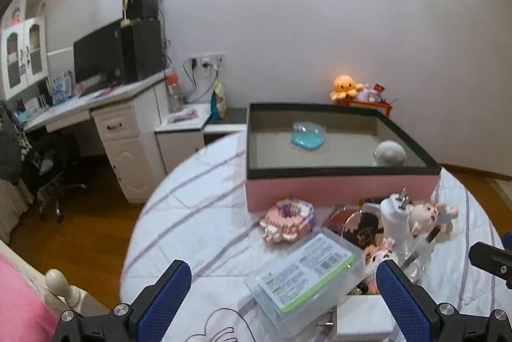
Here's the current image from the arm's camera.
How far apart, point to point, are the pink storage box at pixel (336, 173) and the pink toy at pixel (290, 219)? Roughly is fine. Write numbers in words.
eight centimetres
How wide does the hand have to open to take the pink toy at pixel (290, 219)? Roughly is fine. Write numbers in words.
six centimetres
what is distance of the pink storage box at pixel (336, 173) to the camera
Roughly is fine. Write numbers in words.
twenty-five centimetres
